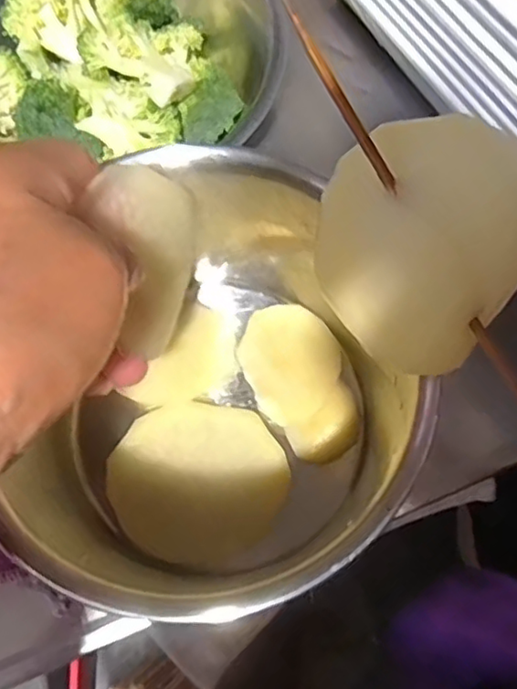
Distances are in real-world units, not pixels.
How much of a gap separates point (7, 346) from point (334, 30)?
325 mm

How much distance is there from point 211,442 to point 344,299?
138 mm

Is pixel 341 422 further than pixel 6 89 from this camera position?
No

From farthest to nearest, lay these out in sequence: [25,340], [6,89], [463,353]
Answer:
[6,89] → [463,353] → [25,340]

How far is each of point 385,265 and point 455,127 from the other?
4.6 centimetres

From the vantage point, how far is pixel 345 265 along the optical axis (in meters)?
0.18

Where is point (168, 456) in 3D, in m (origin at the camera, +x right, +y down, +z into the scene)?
(-0.042, 0.053, 0.291)

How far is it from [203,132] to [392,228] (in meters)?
0.18

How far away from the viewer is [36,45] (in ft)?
1.04

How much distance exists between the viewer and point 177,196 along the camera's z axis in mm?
227

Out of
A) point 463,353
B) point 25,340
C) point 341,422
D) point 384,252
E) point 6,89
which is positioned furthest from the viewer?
point 6,89

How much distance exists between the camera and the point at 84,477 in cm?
29.2

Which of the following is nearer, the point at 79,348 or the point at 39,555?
the point at 79,348

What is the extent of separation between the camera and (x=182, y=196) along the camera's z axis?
0.752 ft

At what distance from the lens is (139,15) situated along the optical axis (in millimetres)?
331

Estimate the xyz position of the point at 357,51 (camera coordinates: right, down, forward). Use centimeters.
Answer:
(5.9, -17.5, 37.2)

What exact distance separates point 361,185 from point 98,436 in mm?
186

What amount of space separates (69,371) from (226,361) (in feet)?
0.54

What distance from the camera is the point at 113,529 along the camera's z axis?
282 millimetres

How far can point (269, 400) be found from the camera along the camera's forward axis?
29.9 centimetres

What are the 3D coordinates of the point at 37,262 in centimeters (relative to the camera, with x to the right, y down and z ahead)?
(-5.1, -1.9, 14.6)

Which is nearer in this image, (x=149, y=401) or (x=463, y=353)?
(x=463, y=353)

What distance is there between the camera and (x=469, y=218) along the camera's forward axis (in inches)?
7.24
